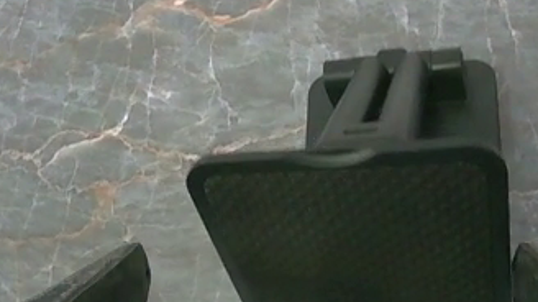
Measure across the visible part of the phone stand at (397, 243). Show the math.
True size ≈ 6.9 cm
Opposite edges: (218, 251), (509, 239)
Apparent size = √((509 − 218)² + (251 − 239)²) = 291 px
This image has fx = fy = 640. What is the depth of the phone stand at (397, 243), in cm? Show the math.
Distance from the camera = focal length × true size ÷ apparent size = 640 × 6.9 ÷ 291 = 15.2 cm
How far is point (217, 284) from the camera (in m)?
0.237
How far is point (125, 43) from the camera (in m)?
0.288
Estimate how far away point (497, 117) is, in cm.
21.8
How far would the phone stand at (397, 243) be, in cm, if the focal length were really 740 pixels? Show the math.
Distance from the camera = focal length × true size ÷ apparent size = 740 × 6.9 ÷ 291 = 17.5 cm
